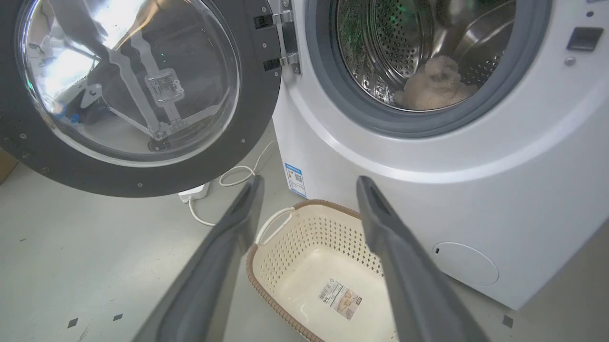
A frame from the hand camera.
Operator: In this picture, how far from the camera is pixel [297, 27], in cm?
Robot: 44.0 centimeters
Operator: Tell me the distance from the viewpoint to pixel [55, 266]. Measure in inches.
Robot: 26.8 inches
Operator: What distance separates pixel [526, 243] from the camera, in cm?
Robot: 33.8 centimeters
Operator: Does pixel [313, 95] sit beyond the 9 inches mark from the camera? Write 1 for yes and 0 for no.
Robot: 1
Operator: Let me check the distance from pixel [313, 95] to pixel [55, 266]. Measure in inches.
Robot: 36.8 inches
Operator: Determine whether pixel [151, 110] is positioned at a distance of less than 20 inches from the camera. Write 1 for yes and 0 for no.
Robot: 1
